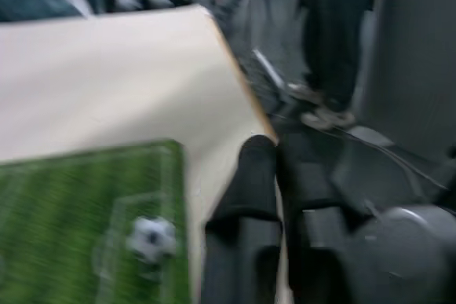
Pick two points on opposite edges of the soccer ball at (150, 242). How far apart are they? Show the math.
Real size ≈ 2.4 cm
Edge pixels: (150, 264), (152, 219)
Apparent size = √((152 - 150)² + (264 - 219)²) = 45 px
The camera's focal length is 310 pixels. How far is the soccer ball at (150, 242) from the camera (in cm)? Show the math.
Distance = focal length × real size / apparent size = 310 × 2.4 / 45 = 16.5 cm
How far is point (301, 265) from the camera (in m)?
0.068
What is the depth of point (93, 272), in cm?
15.6
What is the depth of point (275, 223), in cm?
6.9
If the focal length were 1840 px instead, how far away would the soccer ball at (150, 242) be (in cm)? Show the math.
Distance = focal length × real size / apparent size = 1840 × 2.4 / 45 = 98.1 cm
